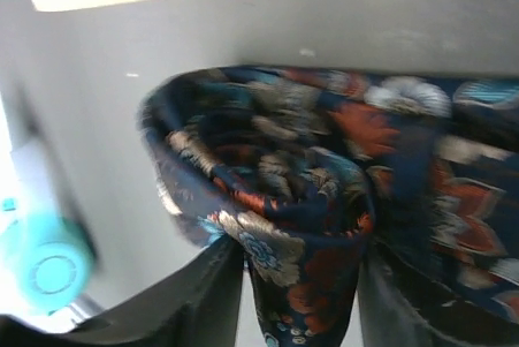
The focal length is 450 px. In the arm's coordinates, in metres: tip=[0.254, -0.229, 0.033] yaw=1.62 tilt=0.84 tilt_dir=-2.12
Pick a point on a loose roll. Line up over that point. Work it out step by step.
Loose roll: pixel (267, 178)
Where the gripper would land: (338, 213)
Error right in the picture ≈ 0.005 m (measured in the arm's xy plane; from this camera angle, the point appears left of the landing spot)
Error up in the picture ≈ 0.029 m
Picture right, in the arm's axes = (cos(yaw), sin(yaw)) = (cos(1.62), sin(1.62)) = (-0.049, 0.999)
Picture up, in the arm's axes = (-sin(yaw), cos(yaw)) = (-0.999, -0.049)
Move = error right × picture right + error up × picture up = 0.005 × (-0.049, 0.999) + 0.029 × (-0.999, -0.049) = (-0.029, 0.004) m
Goal = tip + move = (0.254, -0.229) + (-0.029, 0.004) = (0.225, -0.225) m
Length of the move = √((-0.029)² + 0.004²) = 0.029 m
Lined up before the move (within 0.02 m)? 0.029 ≥ 0.02, so no
